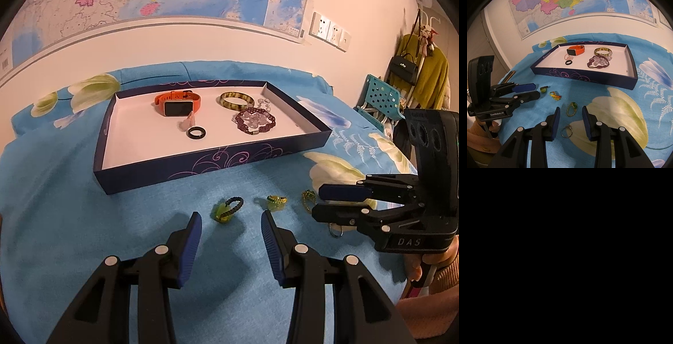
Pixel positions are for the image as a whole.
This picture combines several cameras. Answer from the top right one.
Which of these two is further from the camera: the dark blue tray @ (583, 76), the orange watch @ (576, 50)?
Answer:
orange watch
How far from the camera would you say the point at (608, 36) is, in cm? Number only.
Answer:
27.0
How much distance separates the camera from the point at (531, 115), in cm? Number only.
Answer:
14.9
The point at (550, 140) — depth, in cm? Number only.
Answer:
6.5
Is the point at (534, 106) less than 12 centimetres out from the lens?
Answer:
no
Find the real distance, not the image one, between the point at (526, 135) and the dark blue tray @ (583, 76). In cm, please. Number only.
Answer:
14.3
